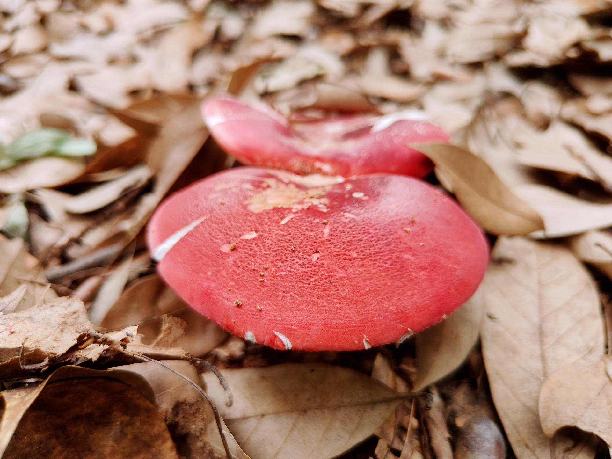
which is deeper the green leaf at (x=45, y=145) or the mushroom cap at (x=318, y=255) the green leaf
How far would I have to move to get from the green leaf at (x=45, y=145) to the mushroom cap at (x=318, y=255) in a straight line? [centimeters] 14.0 centimeters
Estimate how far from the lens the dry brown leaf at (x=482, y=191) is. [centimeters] 15.3 centimeters
